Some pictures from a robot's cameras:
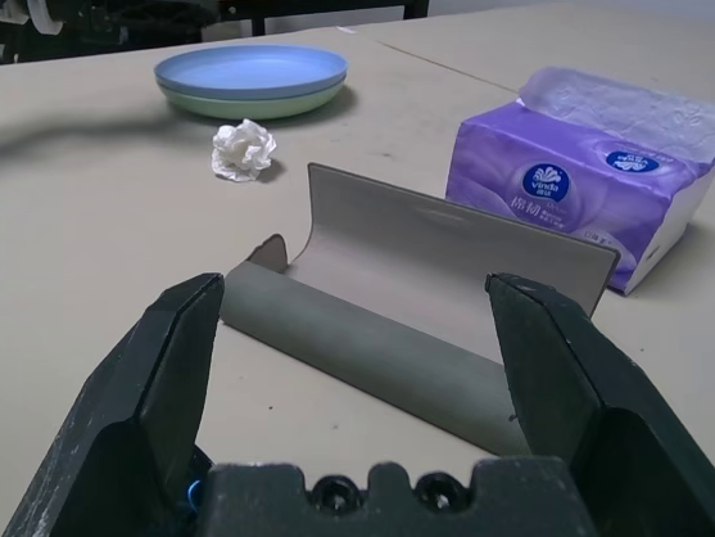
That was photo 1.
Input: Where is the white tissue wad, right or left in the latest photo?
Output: left
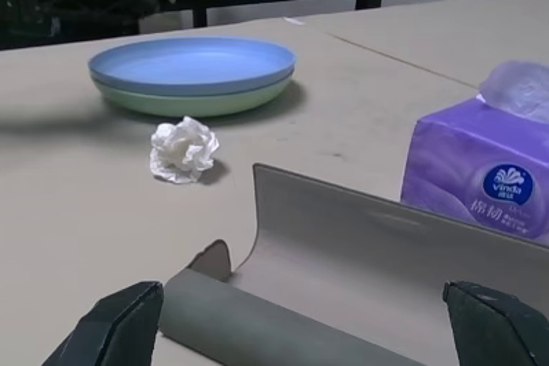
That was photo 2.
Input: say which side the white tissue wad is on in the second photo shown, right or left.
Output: left
